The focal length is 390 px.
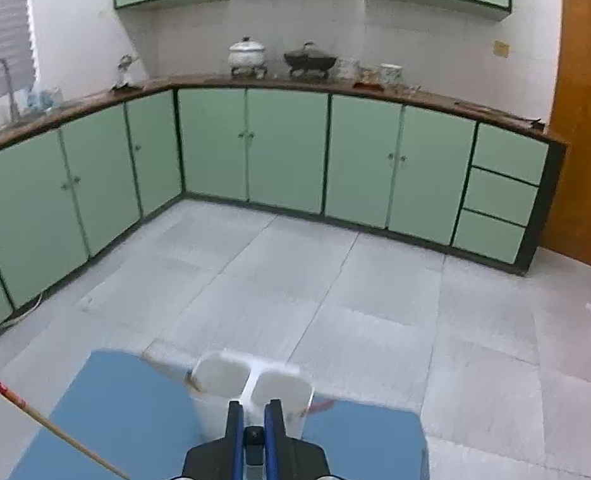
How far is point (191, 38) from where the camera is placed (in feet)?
8.17

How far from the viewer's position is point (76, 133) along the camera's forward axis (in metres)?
1.53

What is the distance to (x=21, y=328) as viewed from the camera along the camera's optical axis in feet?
4.40

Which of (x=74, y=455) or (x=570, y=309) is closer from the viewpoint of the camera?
(x=74, y=455)

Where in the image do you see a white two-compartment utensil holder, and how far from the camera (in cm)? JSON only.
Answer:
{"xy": [278, 380], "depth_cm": 46.2}

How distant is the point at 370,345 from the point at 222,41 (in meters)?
2.21

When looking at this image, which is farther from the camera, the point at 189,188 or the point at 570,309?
the point at 189,188

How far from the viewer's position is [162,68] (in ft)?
8.76

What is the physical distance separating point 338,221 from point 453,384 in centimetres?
117.5

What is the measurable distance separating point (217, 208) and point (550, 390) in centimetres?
202.4

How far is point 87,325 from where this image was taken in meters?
1.40

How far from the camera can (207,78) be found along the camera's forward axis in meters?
2.26

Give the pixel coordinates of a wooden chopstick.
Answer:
(43, 419)

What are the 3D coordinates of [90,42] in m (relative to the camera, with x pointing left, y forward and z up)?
(1.229, 2.004, 1.333)

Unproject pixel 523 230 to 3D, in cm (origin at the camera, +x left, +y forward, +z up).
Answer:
(-118.3, 177.2, 10.2)

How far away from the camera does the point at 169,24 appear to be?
8.136 ft

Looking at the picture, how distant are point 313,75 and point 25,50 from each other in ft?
5.38

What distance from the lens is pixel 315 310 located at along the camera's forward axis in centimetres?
155.6

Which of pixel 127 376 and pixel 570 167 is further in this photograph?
pixel 570 167
